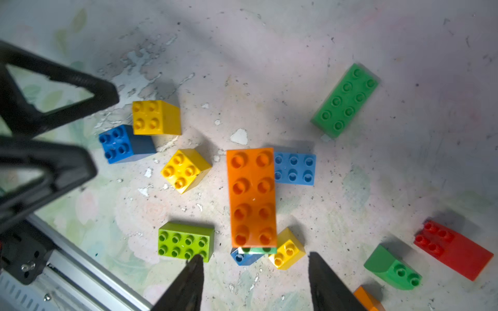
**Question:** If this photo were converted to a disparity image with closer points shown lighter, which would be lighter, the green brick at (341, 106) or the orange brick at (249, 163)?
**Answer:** the orange brick

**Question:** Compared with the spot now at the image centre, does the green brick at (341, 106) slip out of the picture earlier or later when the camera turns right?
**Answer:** later

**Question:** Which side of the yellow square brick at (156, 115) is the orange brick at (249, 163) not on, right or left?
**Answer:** left

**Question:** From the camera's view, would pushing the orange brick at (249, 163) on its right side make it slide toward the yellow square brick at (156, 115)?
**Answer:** yes

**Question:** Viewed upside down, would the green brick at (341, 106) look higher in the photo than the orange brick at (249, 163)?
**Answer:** no

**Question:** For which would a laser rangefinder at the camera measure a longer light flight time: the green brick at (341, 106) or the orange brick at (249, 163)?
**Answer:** the green brick

